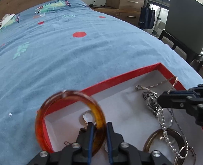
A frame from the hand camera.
The distance from the point at (178, 158) to the bed at (66, 50) is 304 millimeters.
The z-distance from the camera to the bed at (66, 50) is 235 millimeters.
Of the point at (72, 157) and the point at (160, 83), the one nearer the lens is the point at (72, 157).
The z-distance from the camera to the point at (34, 45) is 268 millimeters.
The range from the camera to the point at (113, 45) is 255 millimeters.
